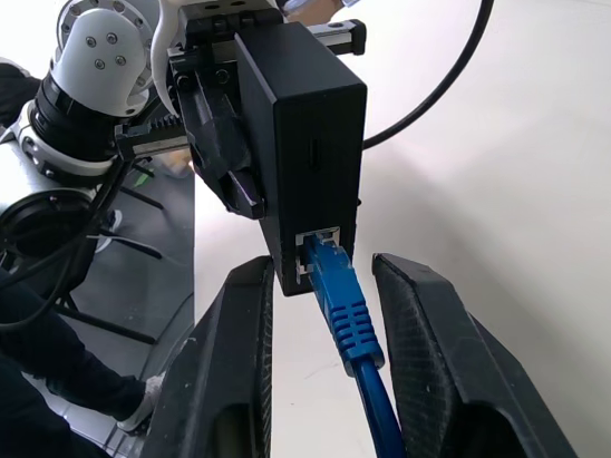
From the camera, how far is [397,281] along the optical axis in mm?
82

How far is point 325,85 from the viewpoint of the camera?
3.57 inches

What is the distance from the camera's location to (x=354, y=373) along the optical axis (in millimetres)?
86

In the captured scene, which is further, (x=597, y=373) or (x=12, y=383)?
(x=12, y=383)

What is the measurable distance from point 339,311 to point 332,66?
0.053m

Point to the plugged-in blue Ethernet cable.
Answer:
(347, 309)

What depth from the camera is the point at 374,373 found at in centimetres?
8.2

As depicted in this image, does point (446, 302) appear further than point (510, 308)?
No

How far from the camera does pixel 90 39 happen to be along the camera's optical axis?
0.208 metres

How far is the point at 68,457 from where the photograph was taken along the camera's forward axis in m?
0.854

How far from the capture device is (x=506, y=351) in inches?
2.59

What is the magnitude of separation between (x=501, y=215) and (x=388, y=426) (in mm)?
211

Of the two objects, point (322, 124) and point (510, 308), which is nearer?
point (322, 124)

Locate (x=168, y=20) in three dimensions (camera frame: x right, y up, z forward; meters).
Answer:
(-0.047, 0.072, 0.150)

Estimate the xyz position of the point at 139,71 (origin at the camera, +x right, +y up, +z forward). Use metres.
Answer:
(-0.086, 0.082, 0.223)

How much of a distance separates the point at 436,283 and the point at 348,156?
3.6 cm

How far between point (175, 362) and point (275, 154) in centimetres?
4.8

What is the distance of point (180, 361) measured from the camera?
0.067 m
